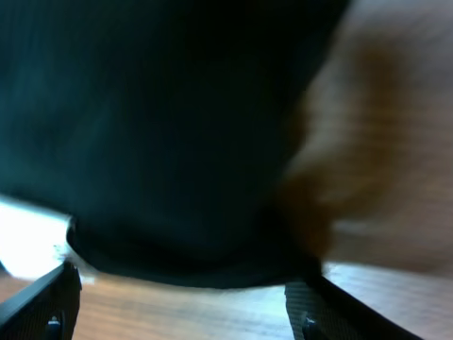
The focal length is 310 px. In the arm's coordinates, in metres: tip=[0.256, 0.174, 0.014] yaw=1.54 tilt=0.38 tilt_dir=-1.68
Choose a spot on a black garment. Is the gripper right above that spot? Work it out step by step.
Black garment: pixel (97, 108)
Spot straight below the gripper: (203, 241)
Offset right in the image ≈ -0.040 m
Offset up in the image ≈ 0.047 m
Image right, in the arm's axes = (cos(yaw), sin(yaw)) = (cos(1.54), sin(1.54)) = (0.031, 1.000)
Image up, in the arm's axes = (-sin(yaw), cos(yaw)) = (-1.000, 0.031)
Move = offset right × image right + offset up × image up = -0.040 × (0.031, 1.000) + 0.047 × (-1.000, 0.031) = (-0.048, -0.039) m
New position = tip + move = (0.256, 0.174) + (-0.048, -0.039) = (0.208, 0.135) m
Distance to move = √((-0.048)² + (-0.039)²) = 0.062 m
Lined up (within 0.02 m)? 0.062 ≥ 0.02, so no
